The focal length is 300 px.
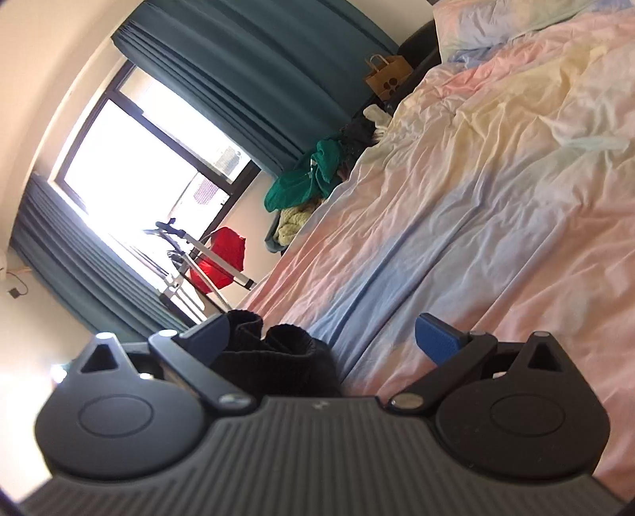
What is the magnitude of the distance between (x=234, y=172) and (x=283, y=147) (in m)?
0.439

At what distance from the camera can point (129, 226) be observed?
196.6 cm

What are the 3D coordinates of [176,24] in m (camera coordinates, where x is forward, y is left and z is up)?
(1.417, 1.018, 1.528)

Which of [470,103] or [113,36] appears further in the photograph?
[113,36]

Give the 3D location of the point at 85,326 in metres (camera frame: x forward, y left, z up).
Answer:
(1.770, 1.947, -0.659)

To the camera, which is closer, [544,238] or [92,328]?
[544,238]

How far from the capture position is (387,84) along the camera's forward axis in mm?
1564

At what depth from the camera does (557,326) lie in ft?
0.546

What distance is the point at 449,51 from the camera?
0.805m

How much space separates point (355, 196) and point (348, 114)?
1321mm

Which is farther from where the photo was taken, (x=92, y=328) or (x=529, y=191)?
(x=92, y=328)

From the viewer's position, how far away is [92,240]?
1676mm

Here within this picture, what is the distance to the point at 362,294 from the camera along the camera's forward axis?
0.432m

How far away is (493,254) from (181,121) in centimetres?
212.8

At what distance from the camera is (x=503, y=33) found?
529 mm

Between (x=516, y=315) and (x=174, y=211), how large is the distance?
2234 mm

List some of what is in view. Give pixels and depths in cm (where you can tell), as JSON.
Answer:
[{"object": "paper bag", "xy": [387, 76], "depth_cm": 152.6}, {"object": "sheet", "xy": [476, 199], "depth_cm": 36.2}, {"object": "black garment", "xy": [278, 357]}]

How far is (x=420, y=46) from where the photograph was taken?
1.434m
